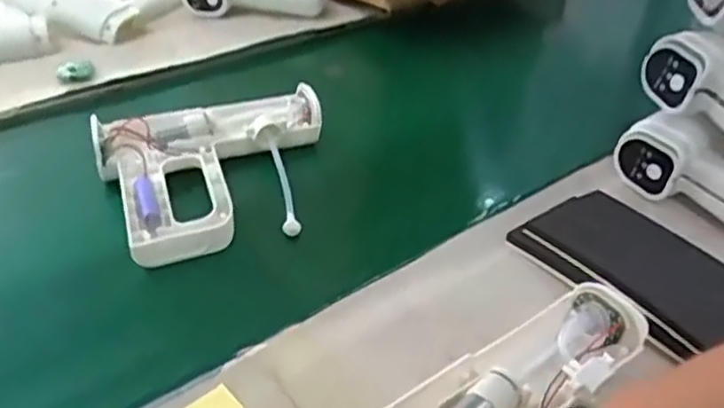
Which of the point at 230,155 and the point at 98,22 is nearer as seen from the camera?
the point at 230,155

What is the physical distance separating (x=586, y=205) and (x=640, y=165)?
74 mm

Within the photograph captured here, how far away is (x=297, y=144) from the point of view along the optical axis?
0.69 meters

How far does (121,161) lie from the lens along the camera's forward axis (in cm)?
63.5

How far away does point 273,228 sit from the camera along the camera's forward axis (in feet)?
1.94

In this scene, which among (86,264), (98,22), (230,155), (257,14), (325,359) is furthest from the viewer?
(257,14)

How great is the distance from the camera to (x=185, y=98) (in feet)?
2.64

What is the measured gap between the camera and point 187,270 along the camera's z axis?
0.56 meters

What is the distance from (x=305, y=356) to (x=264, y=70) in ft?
1.58

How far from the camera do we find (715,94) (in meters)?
0.60

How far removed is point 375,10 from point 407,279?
474 mm

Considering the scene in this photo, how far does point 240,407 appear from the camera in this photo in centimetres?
43.5

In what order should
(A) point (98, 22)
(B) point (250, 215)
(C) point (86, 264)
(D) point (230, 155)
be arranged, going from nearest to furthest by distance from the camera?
1. (C) point (86, 264)
2. (B) point (250, 215)
3. (D) point (230, 155)
4. (A) point (98, 22)

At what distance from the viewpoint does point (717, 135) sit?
606 millimetres

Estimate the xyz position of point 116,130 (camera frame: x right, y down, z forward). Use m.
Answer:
(-0.222, -0.066, 0.634)

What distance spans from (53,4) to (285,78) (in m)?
0.28

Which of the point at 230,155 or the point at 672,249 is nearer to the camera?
the point at 672,249

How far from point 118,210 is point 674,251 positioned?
44.9cm

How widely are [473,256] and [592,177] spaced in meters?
0.16

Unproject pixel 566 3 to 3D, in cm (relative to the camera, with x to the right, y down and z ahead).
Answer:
(41.5, -40.8, 142.0)

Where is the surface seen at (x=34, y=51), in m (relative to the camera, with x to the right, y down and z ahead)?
(-0.372, -0.174, 0.794)

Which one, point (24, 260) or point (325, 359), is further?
point (24, 260)

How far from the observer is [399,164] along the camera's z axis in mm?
1454
